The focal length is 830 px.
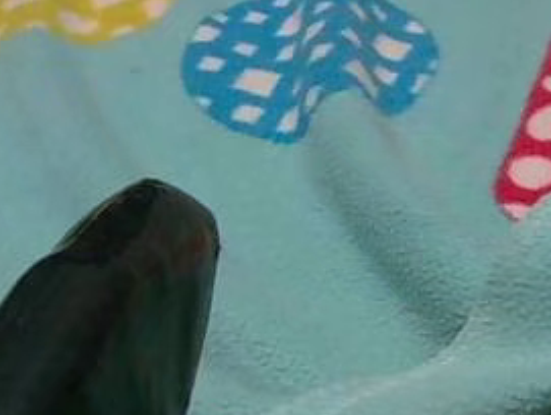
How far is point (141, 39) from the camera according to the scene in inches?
16.09

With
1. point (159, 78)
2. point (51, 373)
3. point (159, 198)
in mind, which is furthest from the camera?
point (159, 78)

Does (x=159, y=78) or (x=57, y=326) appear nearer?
(x=57, y=326)

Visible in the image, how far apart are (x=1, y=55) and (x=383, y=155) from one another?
0.646 ft

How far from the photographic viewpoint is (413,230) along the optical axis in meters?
0.28

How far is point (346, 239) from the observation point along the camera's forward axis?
0.953 ft

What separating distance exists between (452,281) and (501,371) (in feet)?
0.23

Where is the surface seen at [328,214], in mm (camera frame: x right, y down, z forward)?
(20, 3, 301)

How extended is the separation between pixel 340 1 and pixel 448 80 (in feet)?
0.22

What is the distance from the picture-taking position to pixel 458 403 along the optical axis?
7.48 inches

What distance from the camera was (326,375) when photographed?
24.3 centimetres

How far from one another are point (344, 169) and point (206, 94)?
86 millimetres

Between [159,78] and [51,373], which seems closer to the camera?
[51,373]

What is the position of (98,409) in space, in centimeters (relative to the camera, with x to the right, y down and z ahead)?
(-1.3, 1.6, 6.8)

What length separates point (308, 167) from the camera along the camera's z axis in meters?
0.32

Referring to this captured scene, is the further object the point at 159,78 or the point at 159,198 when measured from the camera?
the point at 159,78

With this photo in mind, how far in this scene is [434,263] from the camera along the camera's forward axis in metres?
0.27

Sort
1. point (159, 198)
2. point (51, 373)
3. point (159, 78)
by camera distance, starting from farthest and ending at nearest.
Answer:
point (159, 78) > point (159, 198) > point (51, 373)

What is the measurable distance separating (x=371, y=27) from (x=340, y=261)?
5.94 inches

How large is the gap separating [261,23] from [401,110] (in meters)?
0.10

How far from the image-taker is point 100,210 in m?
0.09

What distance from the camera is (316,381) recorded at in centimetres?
24.1

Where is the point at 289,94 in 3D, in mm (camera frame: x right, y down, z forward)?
(7, -49, 363)
